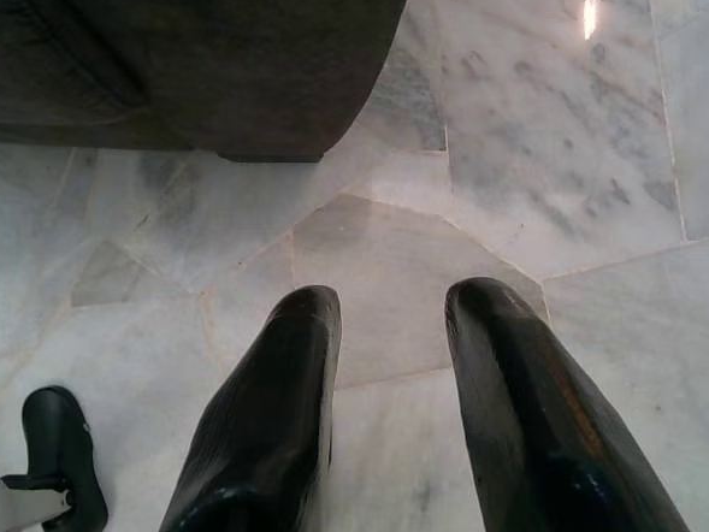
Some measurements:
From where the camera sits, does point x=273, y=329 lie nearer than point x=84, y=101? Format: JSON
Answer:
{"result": true}
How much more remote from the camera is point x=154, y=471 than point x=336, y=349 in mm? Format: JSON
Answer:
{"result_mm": 528}
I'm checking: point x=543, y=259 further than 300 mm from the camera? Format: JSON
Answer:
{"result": true}
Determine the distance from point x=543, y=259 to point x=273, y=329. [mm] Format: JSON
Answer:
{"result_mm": 652}
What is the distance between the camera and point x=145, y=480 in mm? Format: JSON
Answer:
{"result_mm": 617}
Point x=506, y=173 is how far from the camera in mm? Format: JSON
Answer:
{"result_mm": 681}
